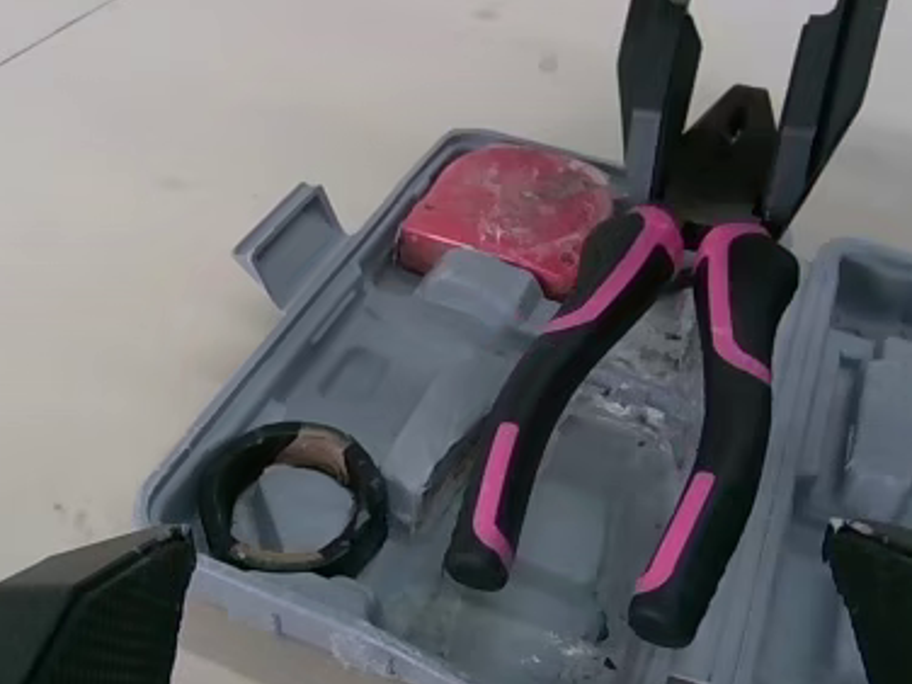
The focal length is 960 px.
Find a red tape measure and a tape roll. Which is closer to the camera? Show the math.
Red tape measure: at (503, 214), depth ≈ 29.2 cm
Tape roll: at (221, 520), depth ≈ 21.2 cm
Compare the depths: 21.2 < 29.2
Answer: tape roll
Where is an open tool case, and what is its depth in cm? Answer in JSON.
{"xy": [394, 651], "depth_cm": 18.6}
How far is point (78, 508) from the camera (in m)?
0.234
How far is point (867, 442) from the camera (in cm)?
24.3
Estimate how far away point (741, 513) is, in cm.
16.9
